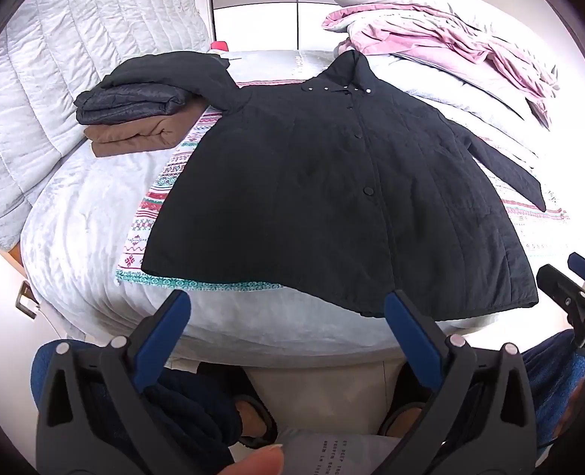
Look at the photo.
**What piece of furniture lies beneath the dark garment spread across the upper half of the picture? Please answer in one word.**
Bed

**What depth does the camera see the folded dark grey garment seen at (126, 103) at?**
About 38.2 centimetres.

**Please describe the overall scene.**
A large black garment is spread out on a bed covered with pale bedding and a colourful patterned cloth. A small stack of folded dark and brown clothing sits to the left, while a pink fabric lies at the upper right. Dark gripper jaws with blue pads and the legs of a person standing at the bedside appear in the lower part of the view.

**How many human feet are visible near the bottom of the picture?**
Two feet.

